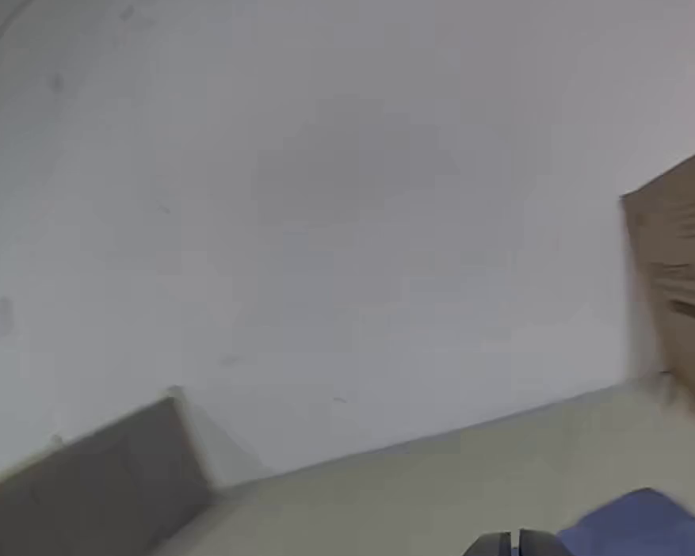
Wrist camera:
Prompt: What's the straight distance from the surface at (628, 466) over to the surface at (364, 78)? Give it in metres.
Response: 1.2 metres

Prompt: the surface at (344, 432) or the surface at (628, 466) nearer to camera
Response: the surface at (628, 466)

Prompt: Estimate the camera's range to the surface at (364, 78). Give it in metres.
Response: 1.3 metres

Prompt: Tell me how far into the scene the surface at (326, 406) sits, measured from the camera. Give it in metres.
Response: 1.3 metres

